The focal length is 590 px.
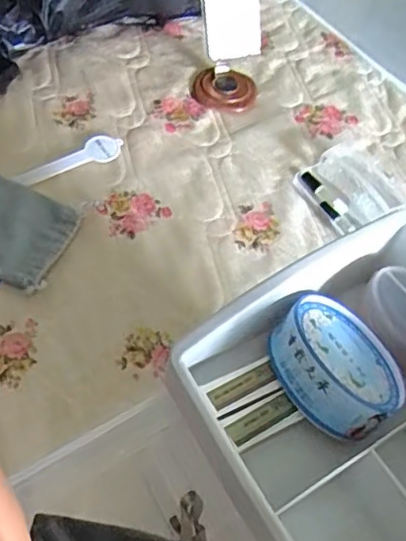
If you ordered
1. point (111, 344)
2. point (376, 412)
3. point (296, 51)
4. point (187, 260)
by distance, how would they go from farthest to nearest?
point (296, 51), point (187, 260), point (111, 344), point (376, 412)

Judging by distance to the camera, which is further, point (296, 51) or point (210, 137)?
point (296, 51)

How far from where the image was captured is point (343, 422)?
1.031ft

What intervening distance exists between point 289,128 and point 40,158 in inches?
12.65

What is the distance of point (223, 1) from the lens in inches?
28.80

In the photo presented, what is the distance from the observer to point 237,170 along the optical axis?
2.412 feet

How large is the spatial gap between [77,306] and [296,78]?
471 millimetres

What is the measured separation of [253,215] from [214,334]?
38.6 centimetres

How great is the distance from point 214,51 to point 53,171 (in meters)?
0.256

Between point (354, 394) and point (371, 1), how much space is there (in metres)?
2.303

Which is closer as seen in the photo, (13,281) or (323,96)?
(13,281)

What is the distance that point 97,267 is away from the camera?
62.6cm

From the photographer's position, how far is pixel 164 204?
685 mm

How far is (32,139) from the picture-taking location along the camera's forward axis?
72.5cm

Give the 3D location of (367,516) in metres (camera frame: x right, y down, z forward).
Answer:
(0.085, 0.128, 0.316)

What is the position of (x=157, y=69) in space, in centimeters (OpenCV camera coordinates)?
(-6.6, -28.5, 83.1)

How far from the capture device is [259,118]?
31.02 inches

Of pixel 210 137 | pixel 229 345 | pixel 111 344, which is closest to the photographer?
pixel 229 345

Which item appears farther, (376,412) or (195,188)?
(195,188)

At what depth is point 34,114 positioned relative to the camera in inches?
29.45

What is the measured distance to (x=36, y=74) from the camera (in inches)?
31.31

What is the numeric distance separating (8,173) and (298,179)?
0.353 m

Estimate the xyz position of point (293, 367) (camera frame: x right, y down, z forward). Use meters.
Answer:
(0.048, 0.052, 0.323)
